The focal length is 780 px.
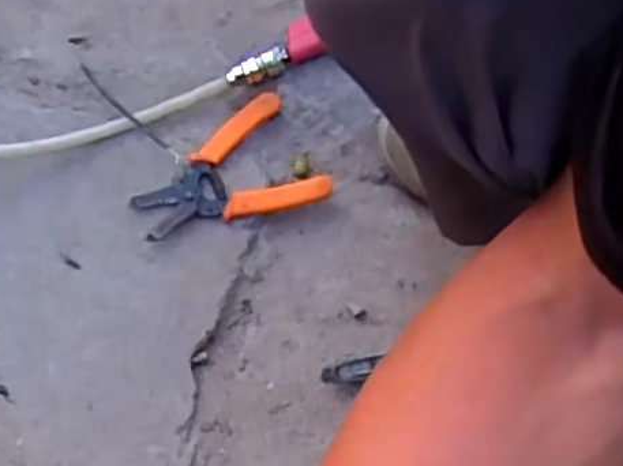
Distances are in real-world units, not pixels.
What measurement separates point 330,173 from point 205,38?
6.54 inches

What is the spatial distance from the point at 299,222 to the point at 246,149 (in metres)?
0.076

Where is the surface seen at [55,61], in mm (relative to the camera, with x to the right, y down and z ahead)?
(-222, -149, 672)

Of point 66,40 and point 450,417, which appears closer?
point 450,417

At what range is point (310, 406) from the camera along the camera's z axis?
1.993 feet

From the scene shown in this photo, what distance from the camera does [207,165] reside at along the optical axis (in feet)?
2.110

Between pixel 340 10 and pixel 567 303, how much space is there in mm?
122

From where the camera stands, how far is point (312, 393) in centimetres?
61.0

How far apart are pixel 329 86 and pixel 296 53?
39 millimetres

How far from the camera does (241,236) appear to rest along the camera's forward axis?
0.641 m

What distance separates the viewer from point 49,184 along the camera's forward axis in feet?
2.082

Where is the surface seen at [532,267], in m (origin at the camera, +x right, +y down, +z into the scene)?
(0.073, 0.012, 0.271)

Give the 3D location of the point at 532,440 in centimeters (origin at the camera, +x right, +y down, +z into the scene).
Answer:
(7.3, 7.0, 26.7)

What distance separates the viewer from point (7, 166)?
62.7 cm

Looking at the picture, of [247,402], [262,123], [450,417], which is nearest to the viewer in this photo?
[450,417]

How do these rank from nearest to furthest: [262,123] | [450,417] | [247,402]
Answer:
[450,417] < [247,402] < [262,123]

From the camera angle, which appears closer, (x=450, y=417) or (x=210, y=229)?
(x=450, y=417)

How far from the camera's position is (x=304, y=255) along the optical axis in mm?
651

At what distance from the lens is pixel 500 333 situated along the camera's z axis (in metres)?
0.269

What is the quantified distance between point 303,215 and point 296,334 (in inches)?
3.96

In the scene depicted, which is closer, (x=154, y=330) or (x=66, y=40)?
(x=154, y=330)

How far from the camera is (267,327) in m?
0.627

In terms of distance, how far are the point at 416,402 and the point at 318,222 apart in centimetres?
39.6
